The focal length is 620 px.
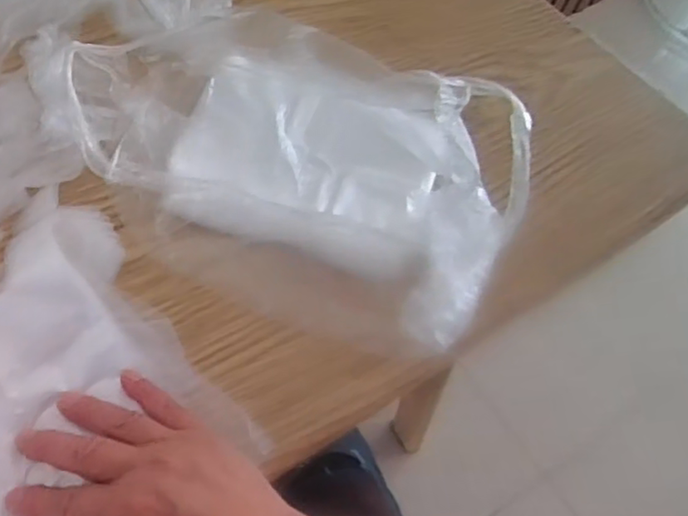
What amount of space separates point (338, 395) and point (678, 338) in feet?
3.886

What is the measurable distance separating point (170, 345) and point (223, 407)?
1.88 inches

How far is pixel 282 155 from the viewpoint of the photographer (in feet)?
1.360

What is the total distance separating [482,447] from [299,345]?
923mm

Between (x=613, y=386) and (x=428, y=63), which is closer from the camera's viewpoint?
(x=428, y=63)

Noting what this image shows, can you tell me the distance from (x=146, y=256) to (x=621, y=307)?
1.292 metres

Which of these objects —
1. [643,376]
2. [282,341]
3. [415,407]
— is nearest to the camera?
[282,341]

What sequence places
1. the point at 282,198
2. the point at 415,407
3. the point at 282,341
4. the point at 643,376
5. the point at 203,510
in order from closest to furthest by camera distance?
1. the point at 203,510
2. the point at 282,341
3. the point at 282,198
4. the point at 415,407
5. the point at 643,376

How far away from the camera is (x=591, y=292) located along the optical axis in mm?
1508

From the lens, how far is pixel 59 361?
0.334 meters

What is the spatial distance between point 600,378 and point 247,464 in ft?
4.316

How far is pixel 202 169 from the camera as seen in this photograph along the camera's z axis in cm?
40.1

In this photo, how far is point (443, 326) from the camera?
0.333 m

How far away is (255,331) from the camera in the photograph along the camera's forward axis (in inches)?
14.53

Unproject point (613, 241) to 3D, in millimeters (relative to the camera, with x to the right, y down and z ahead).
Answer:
(176, -12, 440)

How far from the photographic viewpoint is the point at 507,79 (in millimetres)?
506

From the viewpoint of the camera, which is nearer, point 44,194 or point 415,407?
point 44,194

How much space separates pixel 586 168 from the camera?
18.41 inches

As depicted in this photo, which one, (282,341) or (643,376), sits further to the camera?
(643,376)

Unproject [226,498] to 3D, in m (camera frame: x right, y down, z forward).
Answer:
(-0.056, 0.112, 0.295)

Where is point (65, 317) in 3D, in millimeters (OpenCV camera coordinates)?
(-158, 34, 336)

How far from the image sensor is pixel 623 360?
1.434m

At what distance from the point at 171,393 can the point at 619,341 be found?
1273mm
